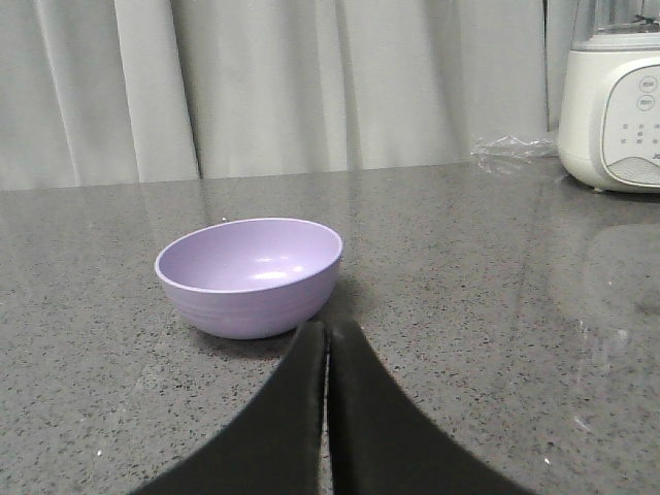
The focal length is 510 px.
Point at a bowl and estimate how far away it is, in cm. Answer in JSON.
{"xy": [243, 278], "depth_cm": 41.9}
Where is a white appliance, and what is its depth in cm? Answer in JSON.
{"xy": [608, 138], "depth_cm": 57.7}
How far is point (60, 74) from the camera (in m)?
0.755
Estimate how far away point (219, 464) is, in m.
0.064
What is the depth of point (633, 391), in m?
0.297
